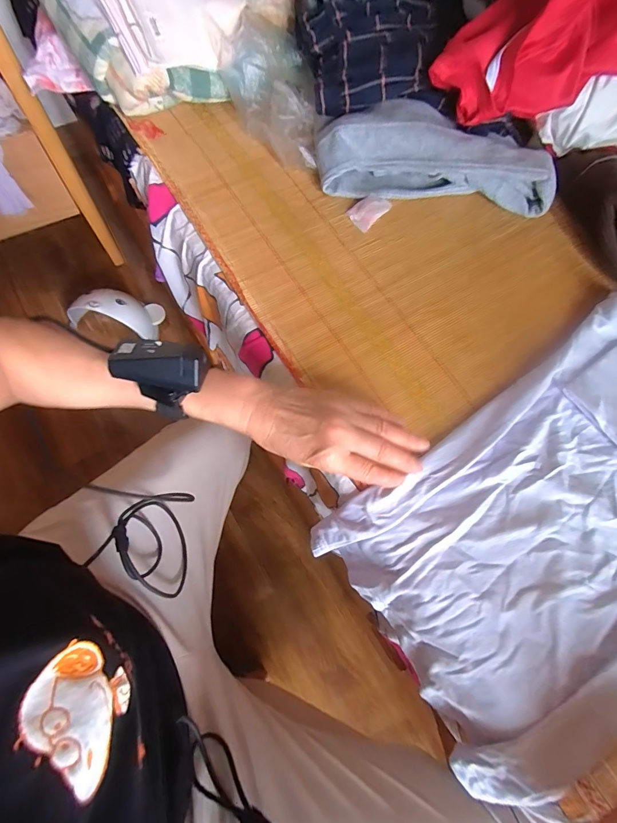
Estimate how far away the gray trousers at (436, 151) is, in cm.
48.7
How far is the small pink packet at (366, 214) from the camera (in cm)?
48.7
